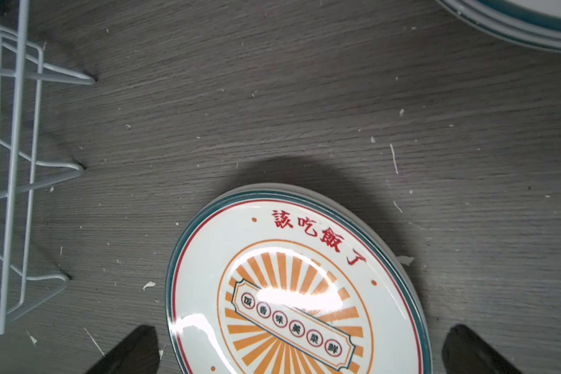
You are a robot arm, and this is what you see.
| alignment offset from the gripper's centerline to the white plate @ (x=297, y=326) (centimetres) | 0.7 left; 8.1 down |
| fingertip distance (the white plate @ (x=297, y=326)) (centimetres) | 10.4 |
